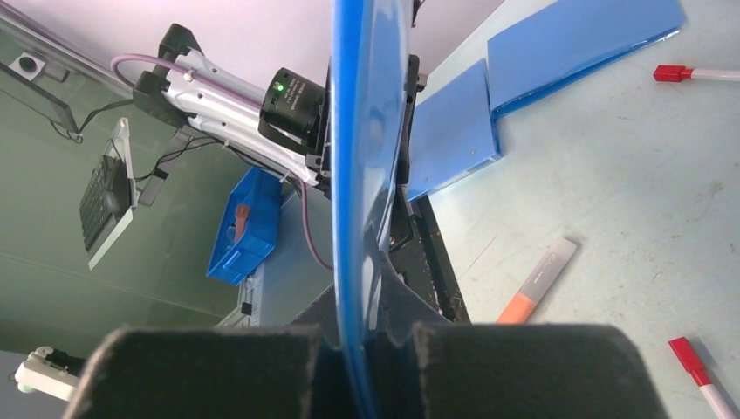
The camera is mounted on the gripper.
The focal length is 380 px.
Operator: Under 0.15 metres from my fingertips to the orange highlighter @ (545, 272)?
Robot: no
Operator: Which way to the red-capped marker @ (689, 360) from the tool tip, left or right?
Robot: right
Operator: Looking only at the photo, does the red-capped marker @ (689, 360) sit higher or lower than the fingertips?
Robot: lower
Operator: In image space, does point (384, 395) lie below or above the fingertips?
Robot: below
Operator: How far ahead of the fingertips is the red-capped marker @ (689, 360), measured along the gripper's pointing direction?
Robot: 0.006 metres
